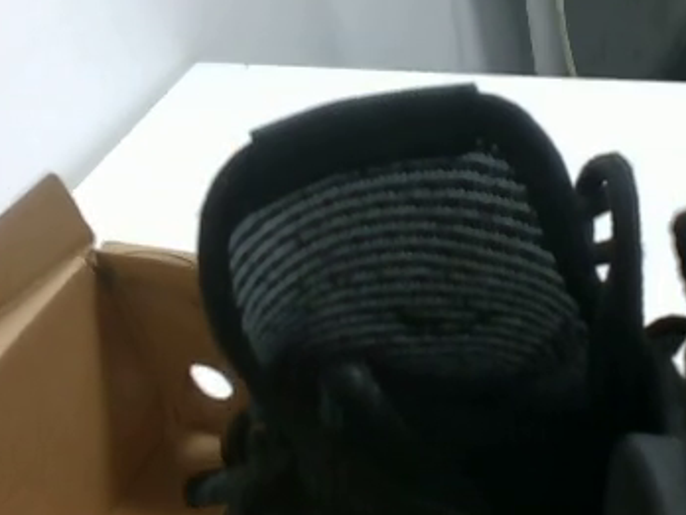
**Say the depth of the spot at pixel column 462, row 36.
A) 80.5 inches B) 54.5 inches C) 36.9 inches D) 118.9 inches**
B) 54.5 inches

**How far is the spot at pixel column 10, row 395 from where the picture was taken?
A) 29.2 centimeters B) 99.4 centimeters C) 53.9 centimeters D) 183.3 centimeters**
C) 53.9 centimeters

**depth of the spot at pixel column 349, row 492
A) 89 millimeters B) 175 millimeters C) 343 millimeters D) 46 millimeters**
B) 175 millimeters

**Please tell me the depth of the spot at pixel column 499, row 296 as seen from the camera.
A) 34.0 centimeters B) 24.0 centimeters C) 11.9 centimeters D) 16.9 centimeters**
D) 16.9 centimeters

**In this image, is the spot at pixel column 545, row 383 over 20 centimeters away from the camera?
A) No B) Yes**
A) No

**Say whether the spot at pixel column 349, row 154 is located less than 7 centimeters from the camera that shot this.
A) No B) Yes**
A) No

